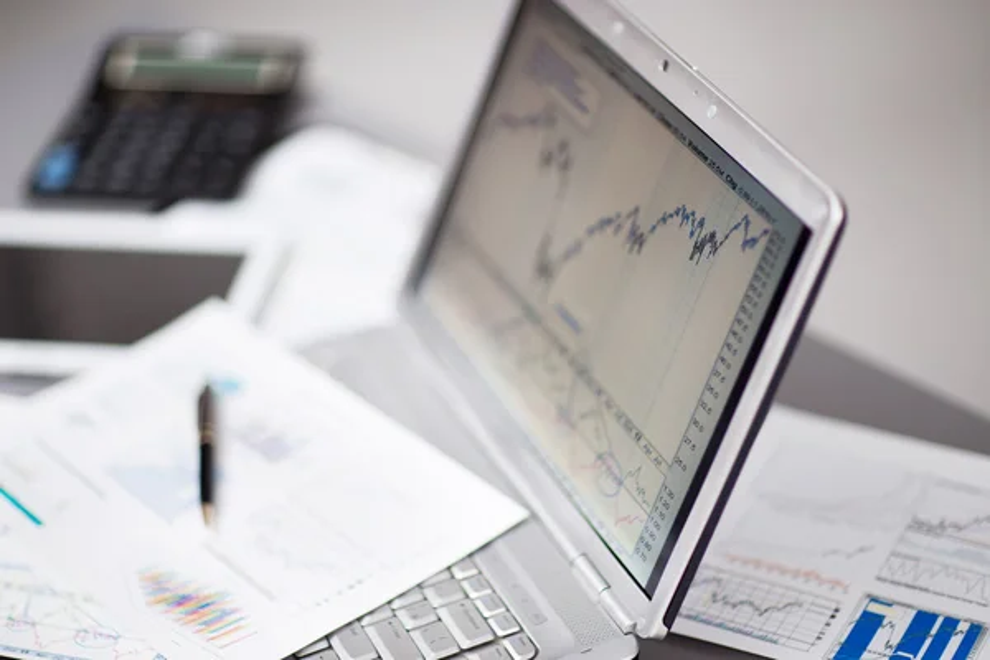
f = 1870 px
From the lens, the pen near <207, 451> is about 96.8 cm away.
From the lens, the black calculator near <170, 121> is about 126.0 cm away.
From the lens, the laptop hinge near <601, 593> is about 88.1 cm away.
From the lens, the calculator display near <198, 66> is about 131.2 cm away.
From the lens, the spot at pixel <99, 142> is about 123.9 cm away.
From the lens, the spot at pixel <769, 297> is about 79.6 cm away.
